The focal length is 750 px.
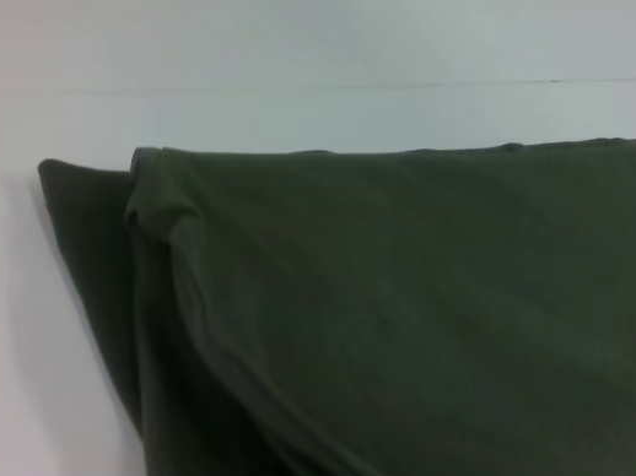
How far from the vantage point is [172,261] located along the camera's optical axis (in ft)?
0.93

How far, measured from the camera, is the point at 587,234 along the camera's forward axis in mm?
394

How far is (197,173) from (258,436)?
0.420 feet

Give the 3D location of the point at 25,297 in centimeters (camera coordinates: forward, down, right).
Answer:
(25.7, 2.1, -10.1)

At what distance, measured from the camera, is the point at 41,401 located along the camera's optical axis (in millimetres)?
231

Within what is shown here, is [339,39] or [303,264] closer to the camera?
[303,264]

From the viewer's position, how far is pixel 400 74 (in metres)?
0.47

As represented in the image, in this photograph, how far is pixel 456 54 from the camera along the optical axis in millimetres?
517

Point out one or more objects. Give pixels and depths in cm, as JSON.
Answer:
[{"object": "shirt", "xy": [397, 328], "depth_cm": 29.7}]

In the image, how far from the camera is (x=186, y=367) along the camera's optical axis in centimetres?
25.4

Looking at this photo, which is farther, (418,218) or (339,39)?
(339,39)

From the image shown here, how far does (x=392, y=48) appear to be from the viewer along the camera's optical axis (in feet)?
1.62

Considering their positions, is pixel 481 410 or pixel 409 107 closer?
pixel 481 410

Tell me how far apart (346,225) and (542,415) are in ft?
0.37

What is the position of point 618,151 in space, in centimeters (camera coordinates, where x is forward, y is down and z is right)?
(47.8, -5.4, 18.7)

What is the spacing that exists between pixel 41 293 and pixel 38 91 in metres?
0.12

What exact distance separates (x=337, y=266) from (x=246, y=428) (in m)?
0.09

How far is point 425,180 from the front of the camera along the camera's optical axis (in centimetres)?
37.9
